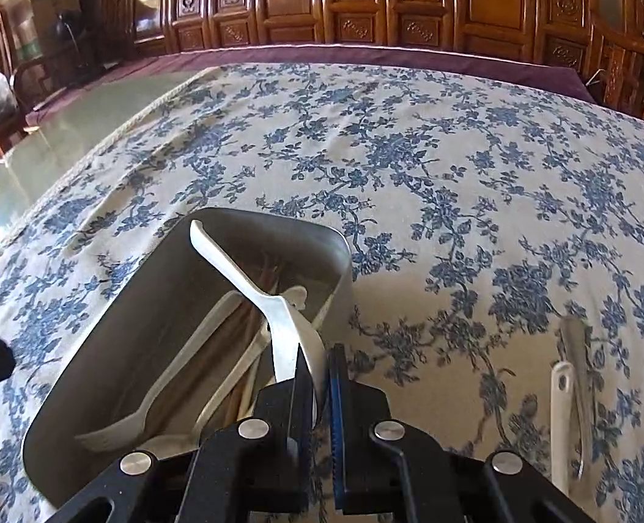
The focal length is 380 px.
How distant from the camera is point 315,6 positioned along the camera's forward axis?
1.09 metres

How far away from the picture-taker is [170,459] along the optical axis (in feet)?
0.23

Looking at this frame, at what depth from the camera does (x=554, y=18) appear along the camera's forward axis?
82.0cm

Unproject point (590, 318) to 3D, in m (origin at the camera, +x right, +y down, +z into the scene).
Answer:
(0.191, 0.040, 0.216)

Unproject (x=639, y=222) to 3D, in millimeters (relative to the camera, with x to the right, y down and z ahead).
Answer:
(317, -39, 276)

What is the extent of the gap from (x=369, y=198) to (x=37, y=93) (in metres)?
1.70

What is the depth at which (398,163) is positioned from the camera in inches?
14.15

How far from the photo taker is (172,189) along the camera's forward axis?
0.37 meters

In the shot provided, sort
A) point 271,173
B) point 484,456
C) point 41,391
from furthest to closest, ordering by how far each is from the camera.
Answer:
point 271,173, point 41,391, point 484,456

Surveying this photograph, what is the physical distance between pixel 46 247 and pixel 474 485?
425 mm

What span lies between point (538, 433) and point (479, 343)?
0.07 metres

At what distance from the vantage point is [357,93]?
493mm

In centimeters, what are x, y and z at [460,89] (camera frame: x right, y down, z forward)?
(20.7, -25.8, 49.7)

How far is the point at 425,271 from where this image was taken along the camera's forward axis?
0.856ft

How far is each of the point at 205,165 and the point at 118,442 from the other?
29.6cm

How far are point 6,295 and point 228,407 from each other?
285 millimetres

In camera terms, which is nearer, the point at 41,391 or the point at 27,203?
the point at 41,391

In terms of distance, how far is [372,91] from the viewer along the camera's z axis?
0.50 meters

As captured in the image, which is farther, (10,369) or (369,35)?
(369,35)

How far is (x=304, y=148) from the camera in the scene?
0.40 metres

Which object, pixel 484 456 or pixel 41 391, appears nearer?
pixel 484 456

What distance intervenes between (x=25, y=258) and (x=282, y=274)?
0.30 meters

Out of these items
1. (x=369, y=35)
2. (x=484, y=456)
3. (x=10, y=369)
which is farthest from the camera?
(x=369, y=35)
